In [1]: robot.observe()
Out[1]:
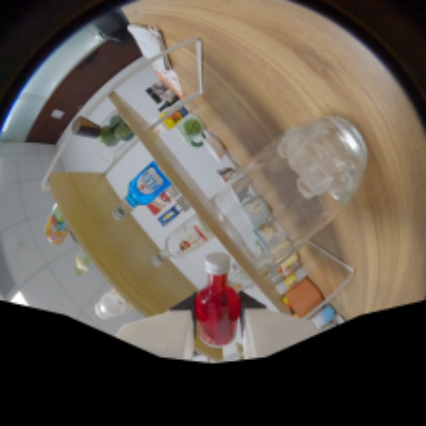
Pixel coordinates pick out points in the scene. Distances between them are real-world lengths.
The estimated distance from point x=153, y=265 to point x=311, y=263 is 52.7 cm.
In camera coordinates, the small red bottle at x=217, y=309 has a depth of 9.9 cm.
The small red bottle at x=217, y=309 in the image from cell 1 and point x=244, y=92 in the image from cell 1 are 26.6 cm apart.
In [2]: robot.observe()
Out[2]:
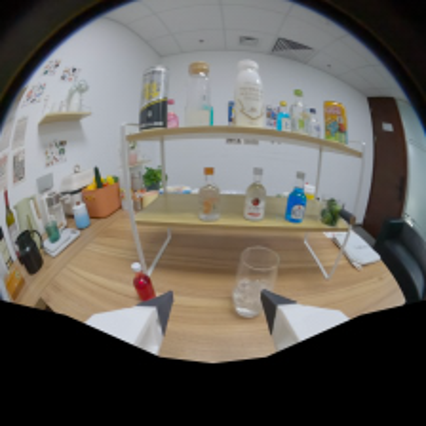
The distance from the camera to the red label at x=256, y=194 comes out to 29.0 cm.
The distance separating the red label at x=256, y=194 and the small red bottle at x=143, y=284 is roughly 26.7 cm.
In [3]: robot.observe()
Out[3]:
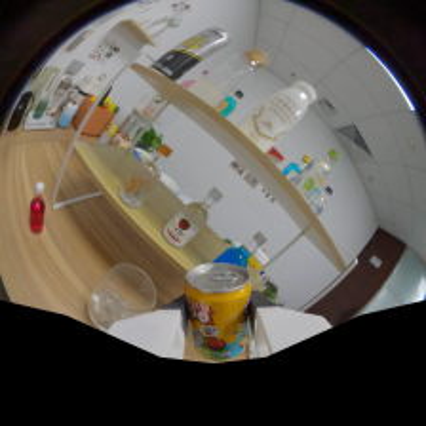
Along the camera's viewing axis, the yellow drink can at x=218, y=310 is 8.8 cm out.
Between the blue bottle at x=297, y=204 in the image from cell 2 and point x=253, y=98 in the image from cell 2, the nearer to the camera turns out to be point x=253, y=98 in the image from cell 2.
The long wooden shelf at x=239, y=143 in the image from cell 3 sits 17.4 cm from the camera.
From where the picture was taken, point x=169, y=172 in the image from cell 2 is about 211.1 cm away.
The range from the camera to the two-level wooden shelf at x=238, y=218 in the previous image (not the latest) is 32.5 cm.
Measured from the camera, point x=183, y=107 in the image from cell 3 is 24.2 cm away.
